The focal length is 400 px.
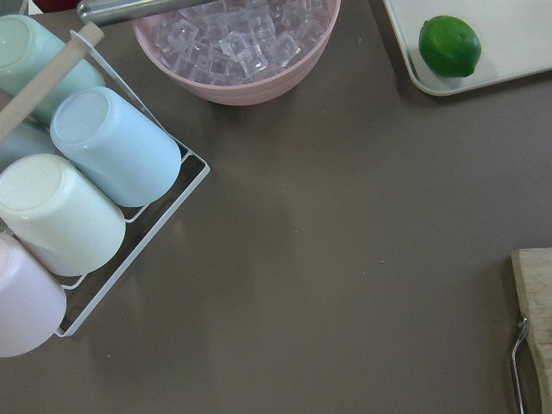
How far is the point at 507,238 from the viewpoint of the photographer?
39.2cm

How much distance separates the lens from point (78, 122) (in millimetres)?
279

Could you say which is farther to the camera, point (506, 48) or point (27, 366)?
point (506, 48)

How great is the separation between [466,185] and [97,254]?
13.88 inches

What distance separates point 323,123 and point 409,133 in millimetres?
92

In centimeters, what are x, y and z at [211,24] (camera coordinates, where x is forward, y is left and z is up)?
(39.5, 6.4, 18.2)

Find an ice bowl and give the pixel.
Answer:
(233, 42)

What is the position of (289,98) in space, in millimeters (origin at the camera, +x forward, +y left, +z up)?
(453, -15, 125)

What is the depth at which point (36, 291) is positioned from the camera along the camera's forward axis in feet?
0.969

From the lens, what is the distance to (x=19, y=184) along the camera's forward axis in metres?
0.273

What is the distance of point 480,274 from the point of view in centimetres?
38.5

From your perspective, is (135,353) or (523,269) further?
(135,353)

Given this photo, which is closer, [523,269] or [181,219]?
[523,269]

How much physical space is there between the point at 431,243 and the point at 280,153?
7.13 inches

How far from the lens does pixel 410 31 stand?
45.7 cm

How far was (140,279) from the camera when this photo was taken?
0.415m

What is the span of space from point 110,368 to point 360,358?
0.800 feet

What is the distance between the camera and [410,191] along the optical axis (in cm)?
41.2
